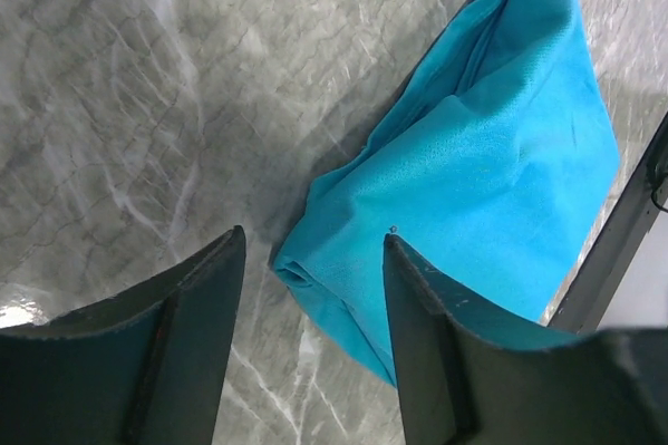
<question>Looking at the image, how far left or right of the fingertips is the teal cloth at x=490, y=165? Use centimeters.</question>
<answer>7.4 centimeters to the right</answer>
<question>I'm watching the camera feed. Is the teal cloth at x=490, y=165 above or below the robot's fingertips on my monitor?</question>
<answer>above</answer>
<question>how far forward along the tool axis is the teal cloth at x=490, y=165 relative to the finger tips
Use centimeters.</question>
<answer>4.8 centimeters</answer>
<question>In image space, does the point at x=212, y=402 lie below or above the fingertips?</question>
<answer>below</answer>
